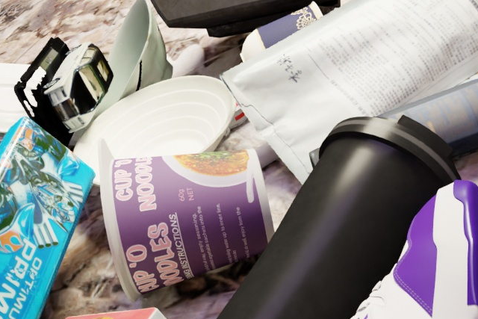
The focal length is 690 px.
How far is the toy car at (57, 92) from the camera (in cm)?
77.9
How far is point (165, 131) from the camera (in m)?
0.669
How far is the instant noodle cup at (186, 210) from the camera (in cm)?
55.9
